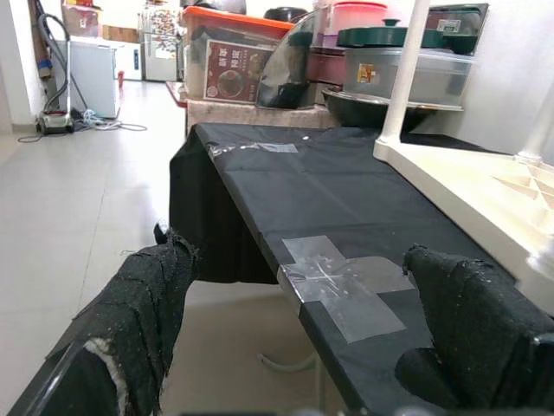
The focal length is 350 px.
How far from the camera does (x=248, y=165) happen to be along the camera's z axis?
22.76 inches

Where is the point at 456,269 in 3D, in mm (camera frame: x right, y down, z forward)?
(41, 14, 83)

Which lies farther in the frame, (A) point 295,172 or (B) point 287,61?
(B) point 287,61

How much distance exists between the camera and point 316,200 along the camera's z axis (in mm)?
479

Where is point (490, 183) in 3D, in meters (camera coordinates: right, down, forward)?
(0.335, -0.043, 0.563)

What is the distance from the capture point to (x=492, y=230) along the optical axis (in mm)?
416

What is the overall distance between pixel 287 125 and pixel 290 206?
2.732ft

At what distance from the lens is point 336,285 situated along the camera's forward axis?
30.6cm

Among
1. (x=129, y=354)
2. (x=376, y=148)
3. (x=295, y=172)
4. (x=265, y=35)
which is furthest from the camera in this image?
(x=265, y=35)

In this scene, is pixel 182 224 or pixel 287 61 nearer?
pixel 182 224

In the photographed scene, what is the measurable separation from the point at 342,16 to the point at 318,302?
1316mm

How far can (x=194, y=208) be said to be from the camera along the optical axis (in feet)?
2.866

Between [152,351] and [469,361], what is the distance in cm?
6.6

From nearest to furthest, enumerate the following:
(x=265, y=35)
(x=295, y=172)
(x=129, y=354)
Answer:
(x=129, y=354)
(x=295, y=172)
(x=265, y=35)

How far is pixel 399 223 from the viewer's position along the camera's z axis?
44.4 centimetres

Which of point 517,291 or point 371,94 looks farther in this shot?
point 371,94

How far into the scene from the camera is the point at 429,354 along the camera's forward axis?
8.8cm

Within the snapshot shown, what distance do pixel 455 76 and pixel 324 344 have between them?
0.997m

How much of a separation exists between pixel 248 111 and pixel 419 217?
0.828 meters

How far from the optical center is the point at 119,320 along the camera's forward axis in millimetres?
63

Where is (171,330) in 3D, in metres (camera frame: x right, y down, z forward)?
(-0.026, 0.028, 0.083)

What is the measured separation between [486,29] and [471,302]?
115.2 cm

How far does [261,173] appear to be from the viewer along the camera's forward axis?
54.6 centimetres
